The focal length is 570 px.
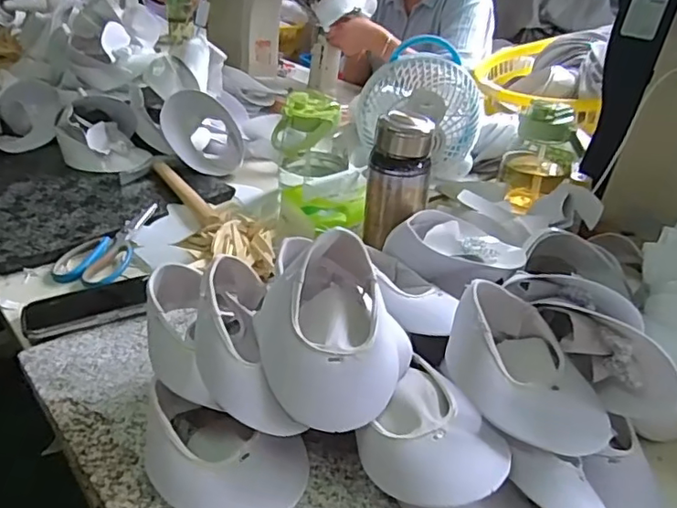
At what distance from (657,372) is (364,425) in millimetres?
243

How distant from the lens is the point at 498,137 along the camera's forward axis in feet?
3.496

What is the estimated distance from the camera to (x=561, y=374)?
1.651 feet

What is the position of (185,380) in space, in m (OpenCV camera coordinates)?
(-0.137, 0.113, 0.505)

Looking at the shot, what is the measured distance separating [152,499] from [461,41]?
126.2 centimetres

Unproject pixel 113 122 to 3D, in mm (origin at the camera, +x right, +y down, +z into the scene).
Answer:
(-404, -235, 1013)

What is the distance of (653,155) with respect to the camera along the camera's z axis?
2.735ft

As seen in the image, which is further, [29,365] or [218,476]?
[29,365]

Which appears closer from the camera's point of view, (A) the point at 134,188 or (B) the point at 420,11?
(A) the point at 134,188

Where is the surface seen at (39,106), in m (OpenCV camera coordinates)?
(-0.569, -0.281, 1.070)

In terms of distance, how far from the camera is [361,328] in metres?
0.508

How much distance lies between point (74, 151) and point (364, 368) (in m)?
0.748

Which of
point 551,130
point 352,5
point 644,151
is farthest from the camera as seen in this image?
point 352,5

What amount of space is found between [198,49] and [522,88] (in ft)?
2.580

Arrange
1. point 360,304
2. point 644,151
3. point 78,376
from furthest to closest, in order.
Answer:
point 644,151
point 78,376
point 360,304

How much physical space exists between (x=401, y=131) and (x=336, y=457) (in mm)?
370

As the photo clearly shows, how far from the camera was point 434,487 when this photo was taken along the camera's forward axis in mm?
444

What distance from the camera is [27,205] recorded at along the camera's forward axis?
862 millimetres

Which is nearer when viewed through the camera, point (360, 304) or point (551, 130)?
point (360, 304)

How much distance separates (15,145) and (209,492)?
0.863 meters

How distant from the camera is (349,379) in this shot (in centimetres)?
48.4

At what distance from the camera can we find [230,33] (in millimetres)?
1557

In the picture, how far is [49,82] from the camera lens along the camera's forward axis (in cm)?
105.7
